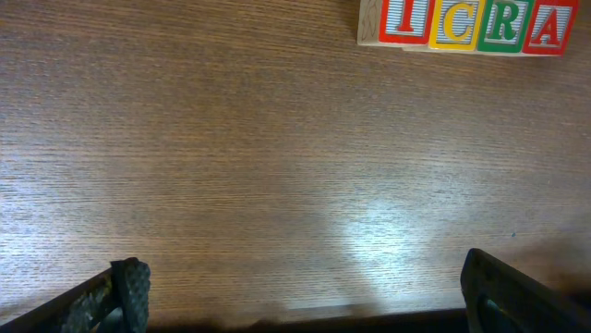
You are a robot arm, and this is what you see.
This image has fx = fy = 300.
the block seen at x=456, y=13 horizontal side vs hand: right
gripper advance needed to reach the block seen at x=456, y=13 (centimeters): 11.1
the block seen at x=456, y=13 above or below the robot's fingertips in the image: above
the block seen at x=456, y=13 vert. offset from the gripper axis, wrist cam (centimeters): up by 7.6
